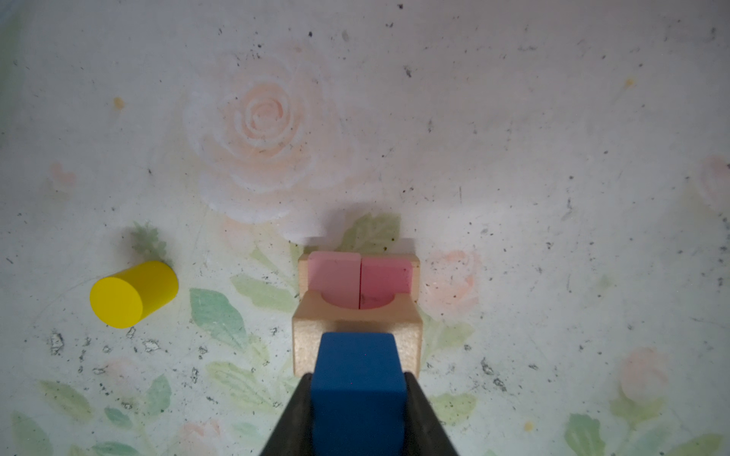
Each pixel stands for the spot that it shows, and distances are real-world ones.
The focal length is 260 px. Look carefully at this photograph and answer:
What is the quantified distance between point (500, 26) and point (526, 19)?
1.4cm

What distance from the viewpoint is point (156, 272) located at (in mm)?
163

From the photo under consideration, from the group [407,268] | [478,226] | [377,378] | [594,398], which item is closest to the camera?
[377,378]

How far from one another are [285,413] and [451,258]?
0.430 feet

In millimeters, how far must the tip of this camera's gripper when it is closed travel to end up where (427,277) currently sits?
95

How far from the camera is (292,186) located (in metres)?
0.160

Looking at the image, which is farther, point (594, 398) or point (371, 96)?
point (594, 398)

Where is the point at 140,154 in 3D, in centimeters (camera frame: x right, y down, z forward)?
(-13.4, -5.1, 15.7)

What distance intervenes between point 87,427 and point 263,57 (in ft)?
0.951

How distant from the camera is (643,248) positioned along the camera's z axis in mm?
166

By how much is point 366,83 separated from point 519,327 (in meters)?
0.181

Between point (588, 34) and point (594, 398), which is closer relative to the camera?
point (588, 34)

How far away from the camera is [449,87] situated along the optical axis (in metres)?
0.148

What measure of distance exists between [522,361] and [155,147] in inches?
10.98

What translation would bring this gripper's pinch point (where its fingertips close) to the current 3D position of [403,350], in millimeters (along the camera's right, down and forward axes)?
(22, -4, 22)

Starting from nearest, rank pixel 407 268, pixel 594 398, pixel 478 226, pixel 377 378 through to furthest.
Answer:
pixel 377 378 < pixel 407 268 < pixel 478 226 < pixel 594 398

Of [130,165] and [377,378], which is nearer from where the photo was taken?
[377,378]

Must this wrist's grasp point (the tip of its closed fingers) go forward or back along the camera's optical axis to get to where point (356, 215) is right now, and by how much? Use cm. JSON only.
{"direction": "forward", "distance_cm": 6.9}

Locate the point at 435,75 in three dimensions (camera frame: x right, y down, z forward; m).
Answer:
(0.045, -0.089, 0.146)

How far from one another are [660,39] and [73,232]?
369mm

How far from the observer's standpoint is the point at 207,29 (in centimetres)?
14.3

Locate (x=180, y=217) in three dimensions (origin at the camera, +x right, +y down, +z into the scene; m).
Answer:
(-0.115, -0.015, 0.165)

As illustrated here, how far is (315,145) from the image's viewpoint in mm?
155

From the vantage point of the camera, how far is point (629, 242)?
165mm

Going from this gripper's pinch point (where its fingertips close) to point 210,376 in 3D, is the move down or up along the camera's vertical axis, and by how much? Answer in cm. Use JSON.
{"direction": "down", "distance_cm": 4.3}

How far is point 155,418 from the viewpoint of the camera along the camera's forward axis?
0.198 meters

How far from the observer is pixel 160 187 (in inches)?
6.36
